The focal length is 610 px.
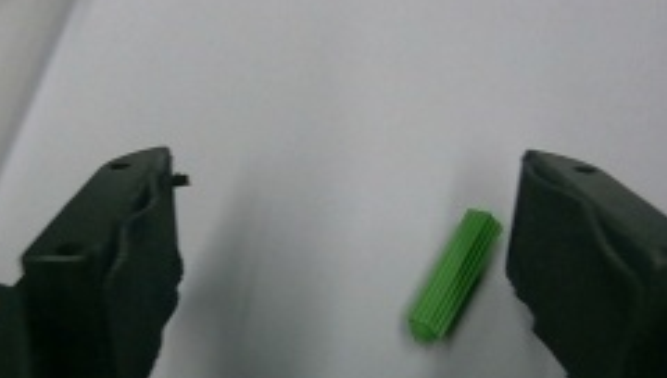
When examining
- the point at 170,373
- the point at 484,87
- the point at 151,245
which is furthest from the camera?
the point at 484,87

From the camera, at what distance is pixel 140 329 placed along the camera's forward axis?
0.245 ft

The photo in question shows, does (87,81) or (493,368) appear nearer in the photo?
(493,368)

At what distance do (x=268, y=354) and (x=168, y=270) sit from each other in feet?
0.088

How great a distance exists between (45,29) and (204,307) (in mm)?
76

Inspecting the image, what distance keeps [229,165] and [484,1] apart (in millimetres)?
68

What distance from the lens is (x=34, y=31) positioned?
13.4 centimetres

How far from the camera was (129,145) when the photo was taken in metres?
0.121

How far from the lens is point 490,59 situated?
5.13 inches

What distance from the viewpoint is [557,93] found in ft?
0.417

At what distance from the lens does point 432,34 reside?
0.437 ft

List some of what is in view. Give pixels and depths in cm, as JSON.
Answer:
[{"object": "small green ribbed plug", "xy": [454, 276], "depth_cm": 10.7}]

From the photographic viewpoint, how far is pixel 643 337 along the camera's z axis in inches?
2.67

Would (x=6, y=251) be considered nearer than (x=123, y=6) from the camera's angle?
Yes

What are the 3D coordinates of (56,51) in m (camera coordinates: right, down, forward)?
(-0.061, -0.030, 0.131)

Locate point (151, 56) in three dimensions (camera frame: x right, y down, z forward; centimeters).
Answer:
(-4.0, -2.9, 13.1)

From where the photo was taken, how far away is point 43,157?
120mm

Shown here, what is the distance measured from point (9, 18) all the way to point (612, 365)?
138 mm
